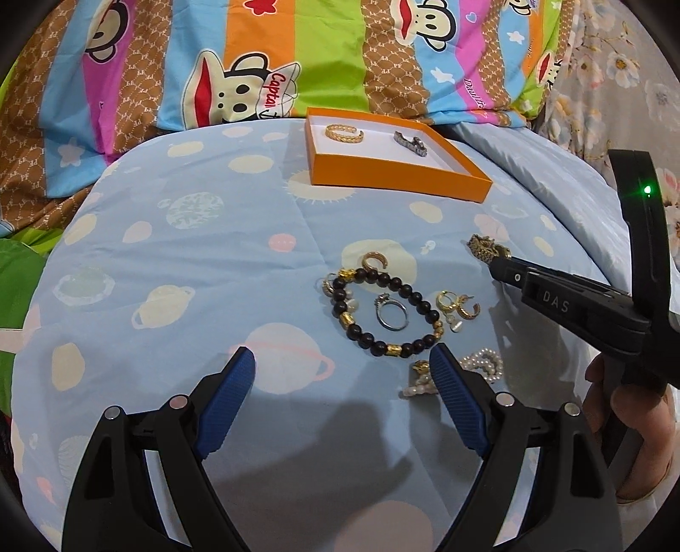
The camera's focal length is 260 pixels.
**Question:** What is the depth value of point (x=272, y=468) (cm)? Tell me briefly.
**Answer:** Roughly 9.1 centimeters from the viewpoint.

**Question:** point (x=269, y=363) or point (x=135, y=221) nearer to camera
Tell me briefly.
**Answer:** point (x=269, y=363)

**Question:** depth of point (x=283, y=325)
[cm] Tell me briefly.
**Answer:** Roughly 14.0 centimeters from the viewpoint.

